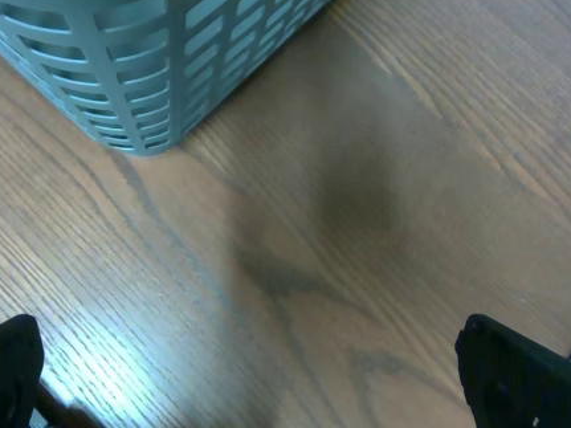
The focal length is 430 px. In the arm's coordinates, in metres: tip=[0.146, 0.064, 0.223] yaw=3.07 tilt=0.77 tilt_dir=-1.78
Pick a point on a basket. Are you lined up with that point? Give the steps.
Basket: pixel (133, 31)
Spot straight below the gripper: (202, 330)
Error right in the picture ≈ -0.038 m
Error up in the picture ≈ 0.107 m
Picture right, in the arm's axes = (cos(yaw), sin(yaw)) = (cos(3.07), sin(3.07)) = (-0.997, 0.072)
Picture up, in the arm's axes = (-sin(yaw), cos(yaw)) = (-0.072, -0.997)
Move = error right × picture right + error up × picture up = -0.038 × (-0.997, 0.072) + 0.107 × (-0.072, -0.997) = (0.030, -0.109) m
Target = tip + move = (0.146, 0.064) + (0.030, -0.109) = (0.176, -0.045) m
Distance to move = √(0.030² + (-0.109)²) = 0.113 m
Lined up (within 0.02 m)? 0.113 ≥ 0.02, so no
